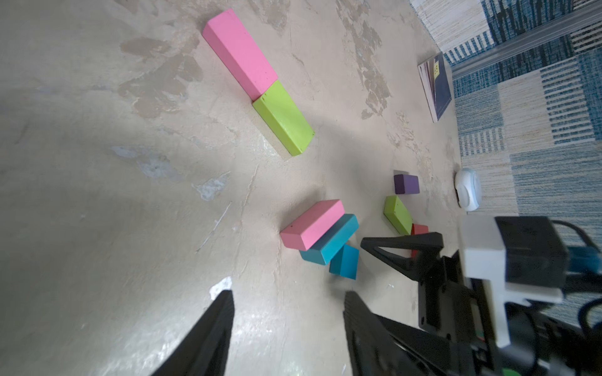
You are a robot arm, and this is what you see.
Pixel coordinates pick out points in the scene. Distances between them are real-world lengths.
[request] Kindly provide the distance between pixel (273, 119) and pixel (462, 148).
[reply] The distance is about 0.781 m.
[request] what's the real distance pixel (296, 194) to pixel (133, 136)
[reply] The distance is about 0.126 m.
[request] From where this photo was taken, how far away is pixel (484, 263)?
[reply] The camera is 0.144 m from pixel (484, 263).
[request] What's farther from the viewpoint: pixel (273, 119) or pixel (462, 148)?
[reply] Pixel (462, 148), it's more distant.
[request] how far away is pixel (133, 136) from the camera in this shot
[reply] I'd estimate 0.123 m.
[request] If you measured straight from pixel (484, 263) to pixel (462, 164) with a ruler, what would you get?
[reply] ~0.707 m
[request] Between pixel (296, 194) and pixel (462, 164), which is nearer the lens?
[reply] Pretty sure it's pixel (296, 194).
[request] Pixel (150, 258) is how far from the camera?
[reply] The depth is 0.122 m.
